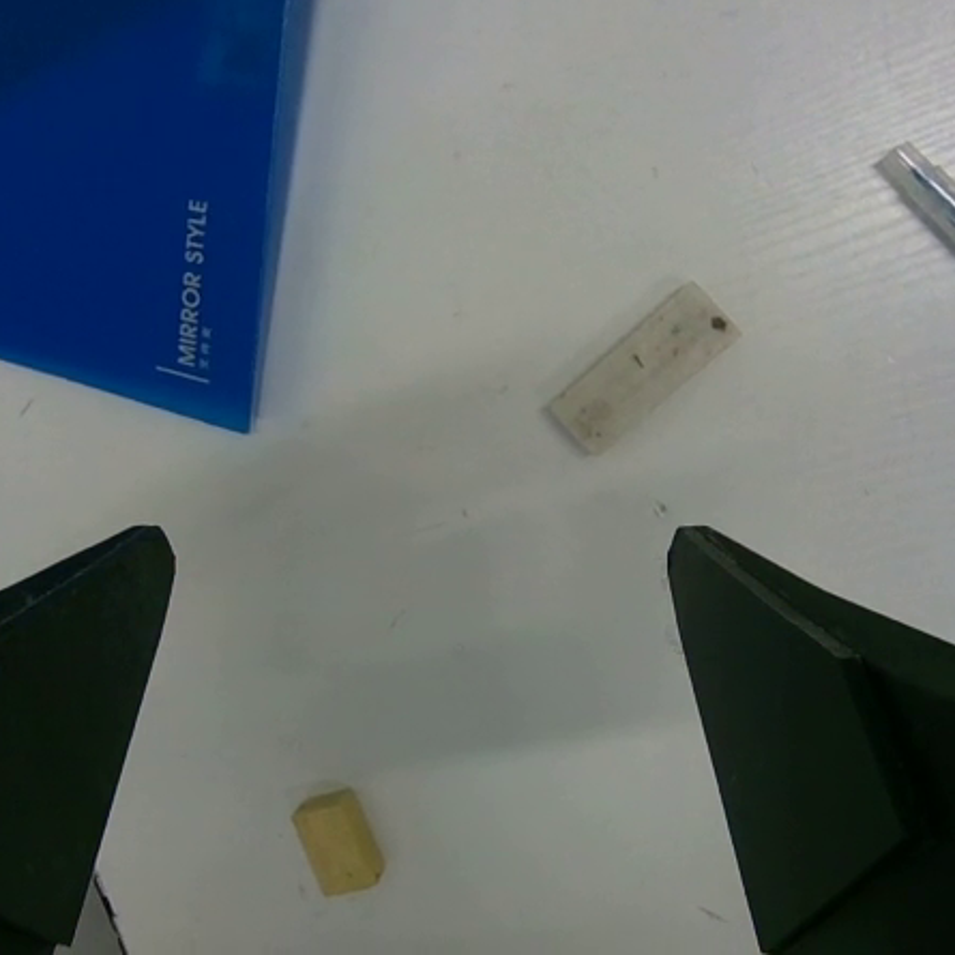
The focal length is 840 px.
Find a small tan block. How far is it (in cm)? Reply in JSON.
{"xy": [338, 838], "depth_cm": 29.1}
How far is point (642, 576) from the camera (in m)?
0.255
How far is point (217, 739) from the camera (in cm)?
31.3
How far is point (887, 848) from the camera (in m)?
0.077
